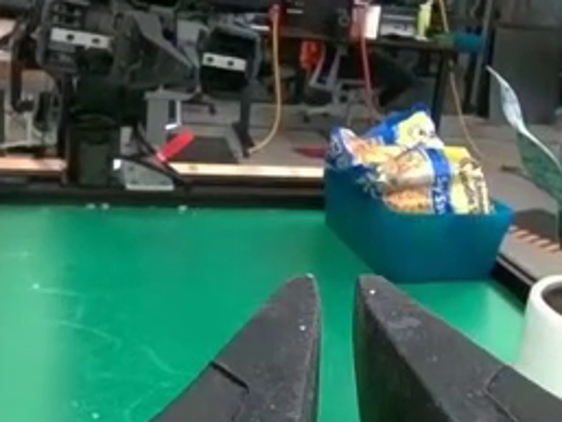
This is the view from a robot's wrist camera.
Camera-wise, the surface at column 552, row 340 or the surface at column 287, row 197, which is closer? surface at column 552, row 340
How far into the scene is the surface at column 90, row 57, counting from the camera, in m? 0.569
I want the depth gap: how far behind the surface at column 134, row 337 is the surface at column 370, row 272, in m? 0.157
